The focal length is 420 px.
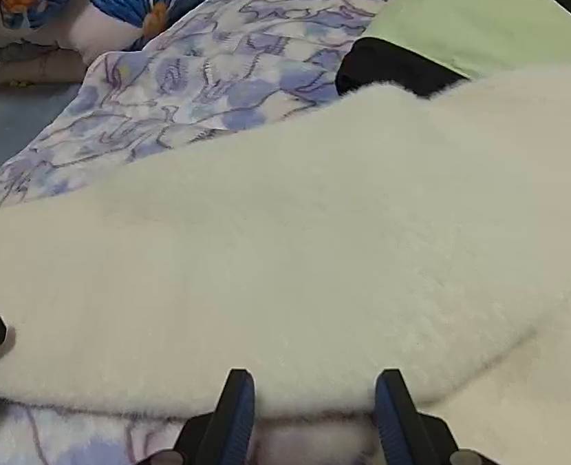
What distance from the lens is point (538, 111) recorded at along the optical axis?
0.674 feet

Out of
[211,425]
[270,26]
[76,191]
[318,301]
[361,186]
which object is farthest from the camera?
[270,26]

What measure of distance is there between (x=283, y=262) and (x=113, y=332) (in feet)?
0.291

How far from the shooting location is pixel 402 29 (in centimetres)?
28.3

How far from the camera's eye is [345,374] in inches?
5.65

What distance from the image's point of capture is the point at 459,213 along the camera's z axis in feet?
0.578

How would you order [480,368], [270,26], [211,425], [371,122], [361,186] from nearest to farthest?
[211,425] → [480,368] → [361,186] → [371,122] → [270,26]

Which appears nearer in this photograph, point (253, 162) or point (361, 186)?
point (361, 186)

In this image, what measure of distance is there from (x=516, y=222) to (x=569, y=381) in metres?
0.074

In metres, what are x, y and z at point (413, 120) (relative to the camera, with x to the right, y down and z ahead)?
(0.070, -0.063, 0.220)

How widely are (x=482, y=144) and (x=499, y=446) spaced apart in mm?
150

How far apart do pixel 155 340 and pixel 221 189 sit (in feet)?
0.287

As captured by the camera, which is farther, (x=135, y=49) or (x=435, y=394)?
(x=135, y=49)

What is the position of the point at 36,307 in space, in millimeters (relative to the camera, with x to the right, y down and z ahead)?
(-146, 40, 212)

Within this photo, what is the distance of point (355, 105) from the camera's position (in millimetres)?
234

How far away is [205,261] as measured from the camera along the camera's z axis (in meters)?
0.198

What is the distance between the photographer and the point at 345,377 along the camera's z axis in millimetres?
143

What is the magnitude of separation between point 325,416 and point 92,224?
0.185 m

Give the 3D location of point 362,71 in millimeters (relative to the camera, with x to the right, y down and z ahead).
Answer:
(51, -111, 271)

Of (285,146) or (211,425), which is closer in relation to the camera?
(211,425)

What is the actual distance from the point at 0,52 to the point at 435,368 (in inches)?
33.24

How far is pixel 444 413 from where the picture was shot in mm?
136

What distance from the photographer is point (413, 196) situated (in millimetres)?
186
